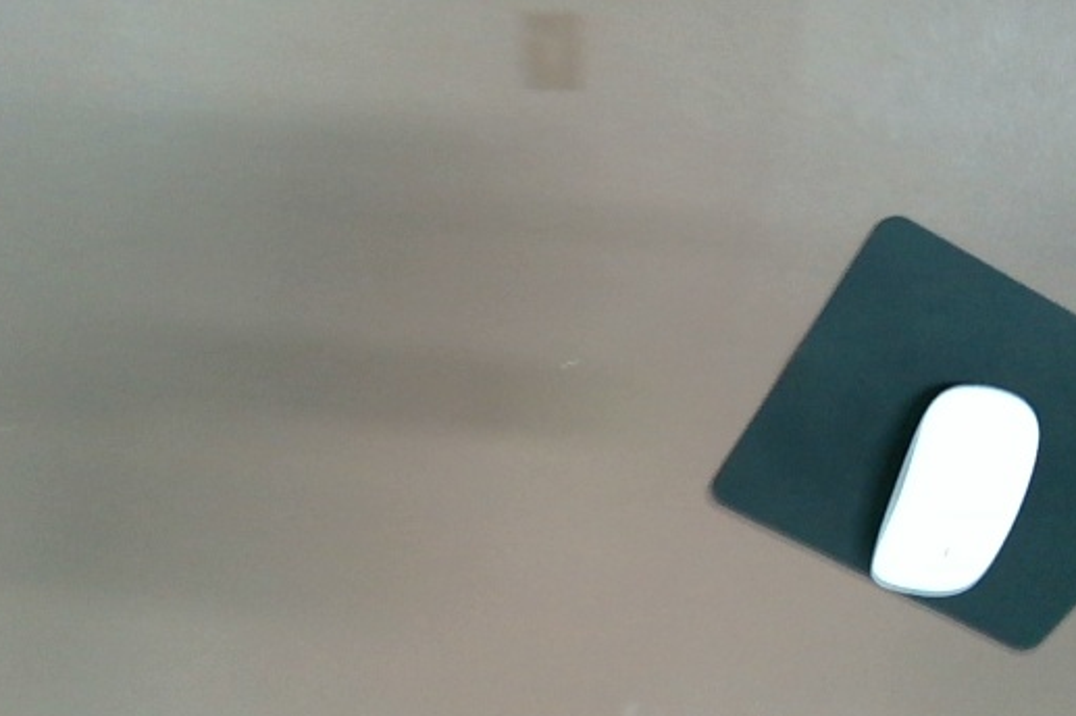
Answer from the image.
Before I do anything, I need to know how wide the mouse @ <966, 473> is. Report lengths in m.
0.059 m

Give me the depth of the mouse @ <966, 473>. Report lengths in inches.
14.8 in

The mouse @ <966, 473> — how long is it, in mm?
112 mm

